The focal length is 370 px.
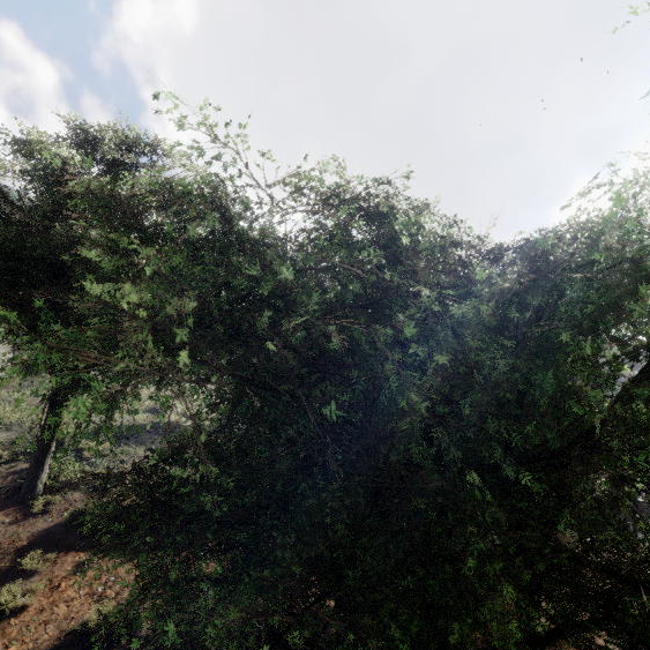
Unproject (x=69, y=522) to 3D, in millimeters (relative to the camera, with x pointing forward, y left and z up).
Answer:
(8283, 5816, -4498)

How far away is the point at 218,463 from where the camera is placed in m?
5.55

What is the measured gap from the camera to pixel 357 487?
2.46 m

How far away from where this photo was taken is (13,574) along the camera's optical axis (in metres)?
7.05

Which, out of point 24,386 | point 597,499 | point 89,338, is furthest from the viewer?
point 24,386

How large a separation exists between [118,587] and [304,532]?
6943 mm

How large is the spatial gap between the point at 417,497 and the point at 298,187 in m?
2.05

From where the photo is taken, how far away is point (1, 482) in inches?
382

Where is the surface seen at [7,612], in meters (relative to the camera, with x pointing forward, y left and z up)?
(6.34, 5.58, -5.05)

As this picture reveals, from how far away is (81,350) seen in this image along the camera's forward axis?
1.36 metres

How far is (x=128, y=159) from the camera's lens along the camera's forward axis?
9.65 metres

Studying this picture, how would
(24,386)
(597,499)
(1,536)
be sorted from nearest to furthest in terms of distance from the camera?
(597,499) → (1,536) → (24,386)

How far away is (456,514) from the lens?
2031 mm

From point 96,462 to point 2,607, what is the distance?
4940mm

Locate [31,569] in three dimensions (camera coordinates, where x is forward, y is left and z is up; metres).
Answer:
(7.18, 5.81, -4.85)

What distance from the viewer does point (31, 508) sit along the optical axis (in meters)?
8.84

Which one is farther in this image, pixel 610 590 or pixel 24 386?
pixel 24 386

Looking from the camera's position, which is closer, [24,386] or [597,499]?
[597,499]

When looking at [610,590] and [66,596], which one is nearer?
[610,590]

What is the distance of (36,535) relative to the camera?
315 inches

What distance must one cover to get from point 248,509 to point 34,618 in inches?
246

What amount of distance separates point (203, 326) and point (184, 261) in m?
0.56

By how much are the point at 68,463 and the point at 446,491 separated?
12.3m
